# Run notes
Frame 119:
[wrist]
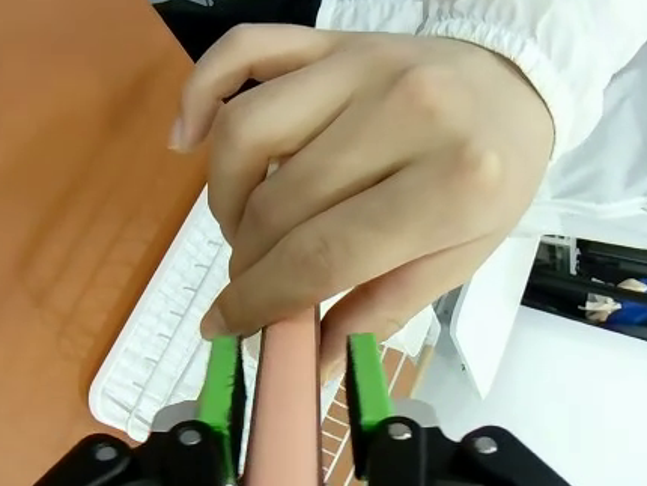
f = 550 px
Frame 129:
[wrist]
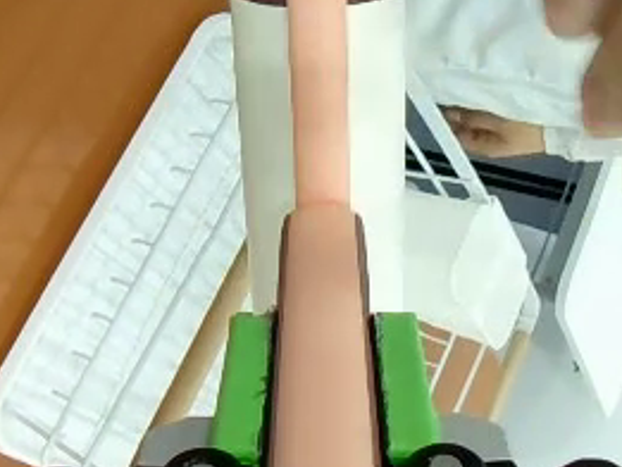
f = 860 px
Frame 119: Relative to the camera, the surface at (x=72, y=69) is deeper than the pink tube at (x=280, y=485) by 287 mm.
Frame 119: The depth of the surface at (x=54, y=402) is 424 mm.
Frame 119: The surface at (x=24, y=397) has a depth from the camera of 397 mm.
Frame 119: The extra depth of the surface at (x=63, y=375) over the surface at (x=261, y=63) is 254 mm.
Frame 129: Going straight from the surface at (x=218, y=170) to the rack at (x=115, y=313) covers 120 mm.
